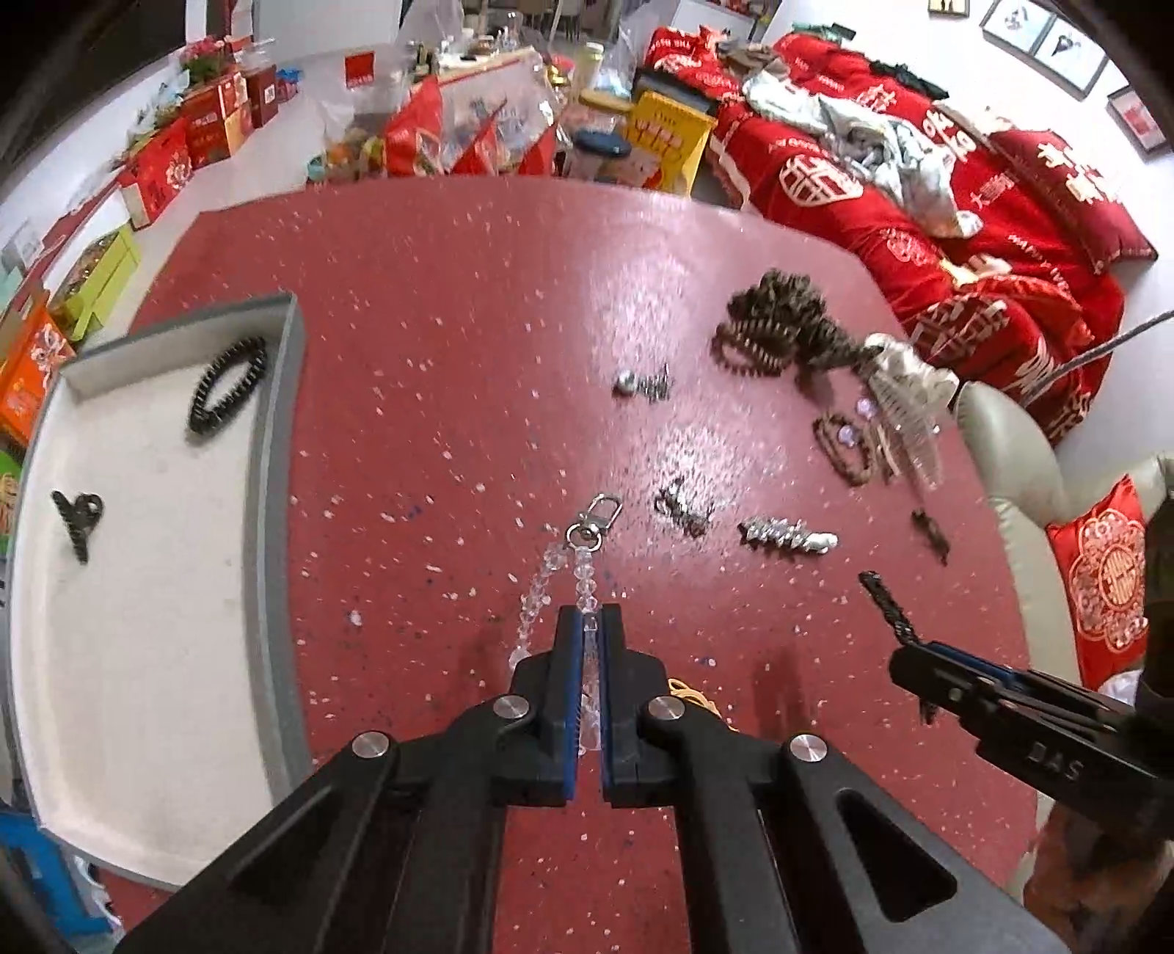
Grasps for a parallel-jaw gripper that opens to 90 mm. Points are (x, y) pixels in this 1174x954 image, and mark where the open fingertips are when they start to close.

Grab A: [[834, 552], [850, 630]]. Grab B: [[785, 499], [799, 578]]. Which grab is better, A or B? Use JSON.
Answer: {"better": "B", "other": "misses"}

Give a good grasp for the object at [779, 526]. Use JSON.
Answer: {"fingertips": [[788, 576], [790, 501]]}

